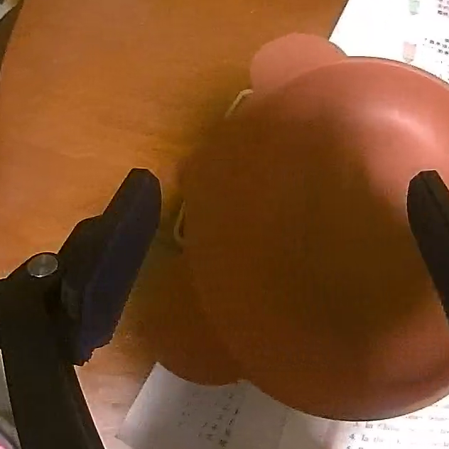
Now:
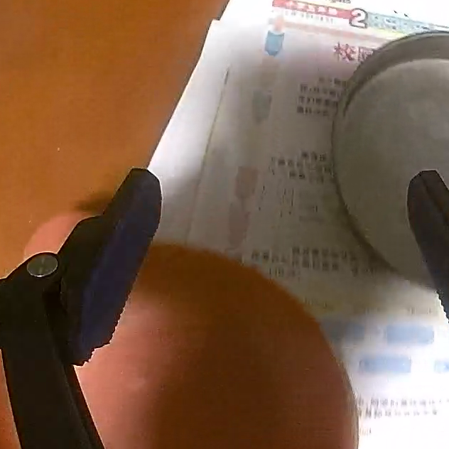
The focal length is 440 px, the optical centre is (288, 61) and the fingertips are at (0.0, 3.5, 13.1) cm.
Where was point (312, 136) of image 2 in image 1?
out of view
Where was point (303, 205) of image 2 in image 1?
out of view
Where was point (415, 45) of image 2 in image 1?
out of view
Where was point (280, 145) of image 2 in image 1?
[429, 32]
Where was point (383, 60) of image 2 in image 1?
out of view
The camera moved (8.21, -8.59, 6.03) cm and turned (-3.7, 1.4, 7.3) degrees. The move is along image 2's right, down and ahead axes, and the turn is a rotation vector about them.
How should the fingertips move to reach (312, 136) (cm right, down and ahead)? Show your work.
Same point in image 1: out of view, so can't triangulate
Depth ~ 20.9 cm
Right of the camera = (x - centre x) * depth / focal length = (312 - 288) * 20.9 / 440 = 1.1 cm
Down from the camera = (y - centre y) * depth / focal length = (136 - 61) * 20.9 / 440 = 3.6 cm
From the fingertips = (right, down, depth) - fingertips = (1.1, 3.6, 20.9) - (0.0, 3.5, 13.1) = (1.1, 0.1, 7.8) cm
Would the fingertips close on that exact spot? no
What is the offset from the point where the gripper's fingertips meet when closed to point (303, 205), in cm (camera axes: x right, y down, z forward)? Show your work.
Same point in image 1: out of view, so can't triangulate
Depth ~ 18.9 cm
Right of the camera ~ 0.7 cm
Down from the camera ~ 6.5 cm
From the fingertips = (right, down, depth) - fingertips = (0.7, 6.5, 18.9) - (0.0, 3.5, 13.1) = (0.7, 3.0, 5.8) cm
Would the fingertips close on that exact spot? no
